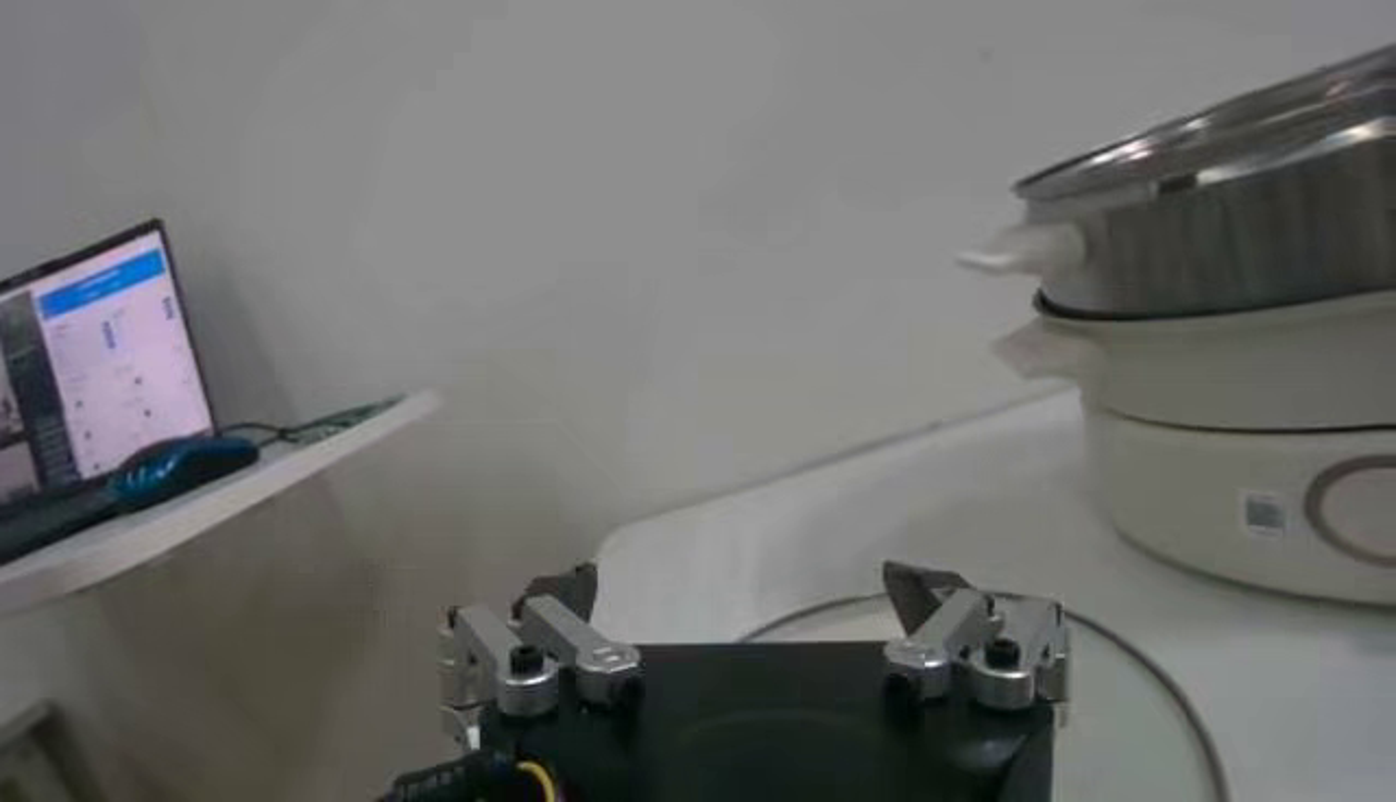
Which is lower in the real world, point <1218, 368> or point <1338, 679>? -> Point <1338, 679>
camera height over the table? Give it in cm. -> 24.2 centimetres
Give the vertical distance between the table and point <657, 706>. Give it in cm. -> 17.0 centimetres
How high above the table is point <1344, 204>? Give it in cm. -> 17.8 centimetres
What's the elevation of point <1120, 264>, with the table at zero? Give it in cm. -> 16.9 centimetres
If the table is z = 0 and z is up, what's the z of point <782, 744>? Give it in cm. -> 16.5 centimetres
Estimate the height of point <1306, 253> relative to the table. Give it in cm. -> 16.2 centimetres
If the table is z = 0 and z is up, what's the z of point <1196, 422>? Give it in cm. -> 9.1 centimetres
